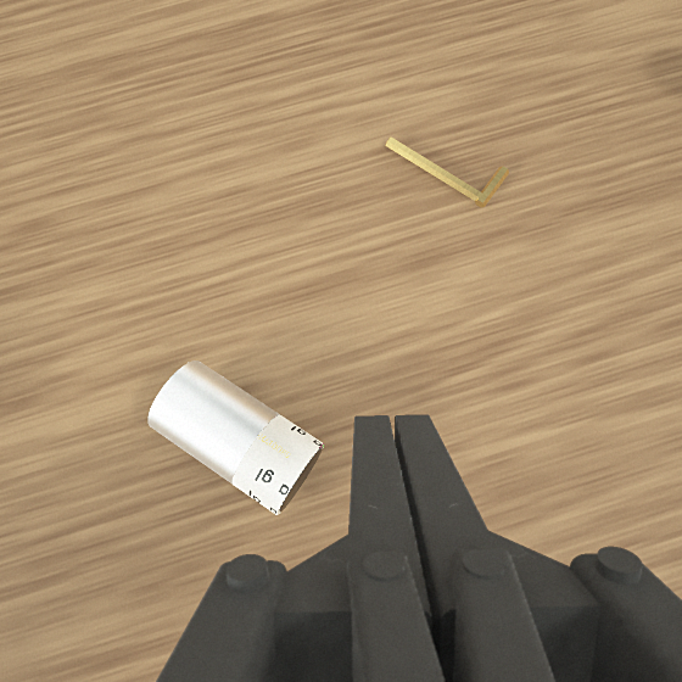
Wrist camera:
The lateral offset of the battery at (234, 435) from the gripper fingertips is 4 cm left.
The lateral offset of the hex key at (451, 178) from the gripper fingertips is 3 cm right.
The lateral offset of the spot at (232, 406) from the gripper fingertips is 4 cm left.
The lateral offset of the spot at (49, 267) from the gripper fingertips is 12 cm left.
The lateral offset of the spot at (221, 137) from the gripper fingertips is 6 cm left.
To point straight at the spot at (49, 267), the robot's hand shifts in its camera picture up.
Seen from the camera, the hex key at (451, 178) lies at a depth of 21 cm.
